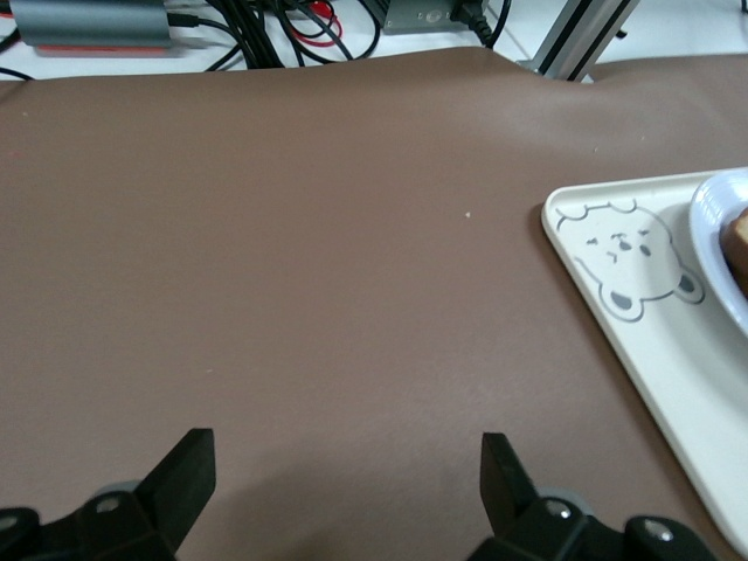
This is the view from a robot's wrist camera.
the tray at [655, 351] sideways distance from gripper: 200 mm right.
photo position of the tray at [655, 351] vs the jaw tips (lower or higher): Higher.
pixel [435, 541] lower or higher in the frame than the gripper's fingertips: Lower.
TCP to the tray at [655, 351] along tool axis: 144 mm.
